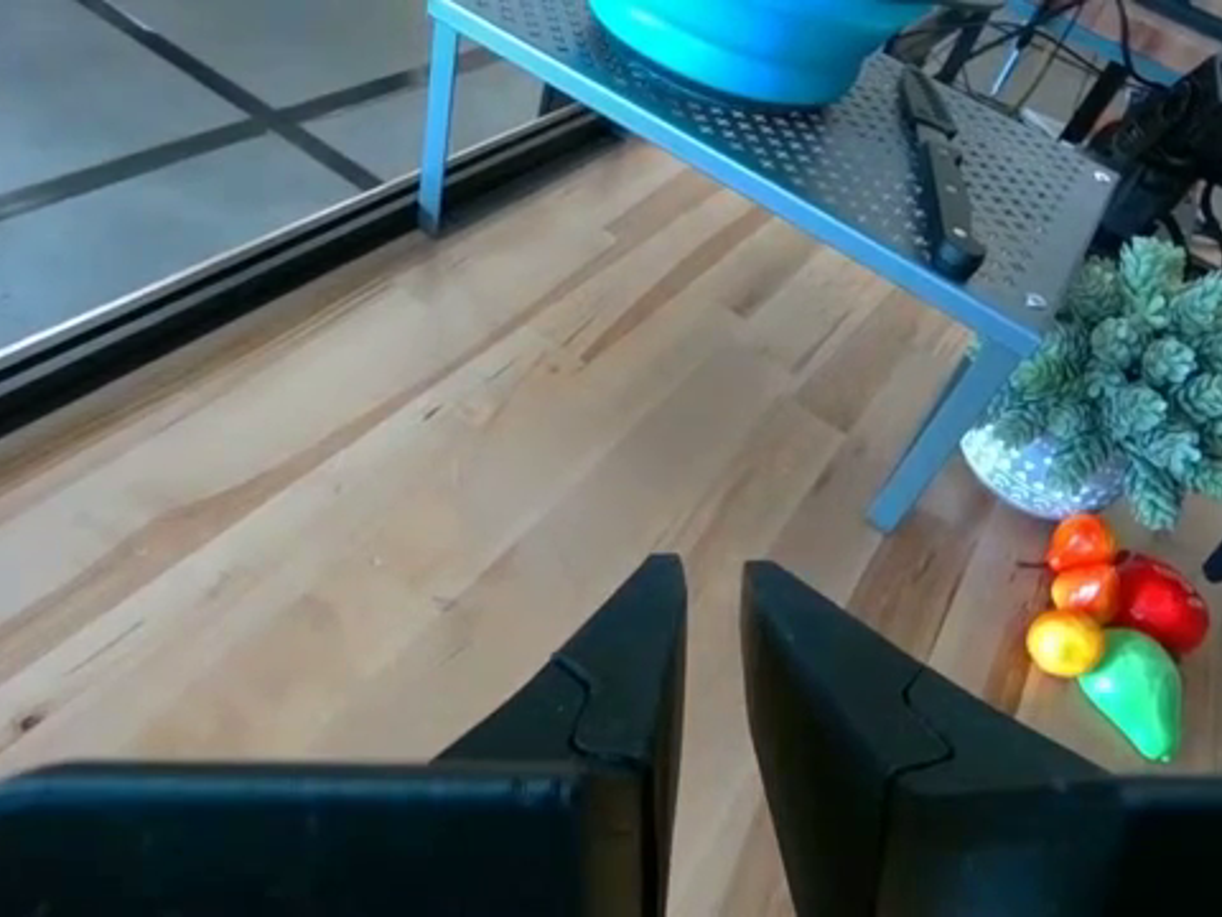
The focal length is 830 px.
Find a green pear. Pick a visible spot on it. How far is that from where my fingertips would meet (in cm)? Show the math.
Where the fingertips would meet: at (712, 609), depth ≈ 11.0 cm
Green pear: at (1131, 686), depth ≈ 37.5 cm
Forward = object depth - fingertip depth = 37.5 - 11.0 = 26.5 cm
Right of the fingertips ≈ 21.7 cm
Down from the fingertips ≈ 8.2 cm
Distance = sqrt(forward^2 + right^2 + down^2) = sqrt(26.5^2 + 21.7^2 + 8.2^2) = 35.2 cm
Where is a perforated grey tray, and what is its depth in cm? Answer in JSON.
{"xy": [821, 164], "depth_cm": 37.2}
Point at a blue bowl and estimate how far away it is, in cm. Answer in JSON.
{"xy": [775, 52], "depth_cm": 35.4}
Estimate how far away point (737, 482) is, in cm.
41.9
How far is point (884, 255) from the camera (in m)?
0.338
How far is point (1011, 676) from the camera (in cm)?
38.2
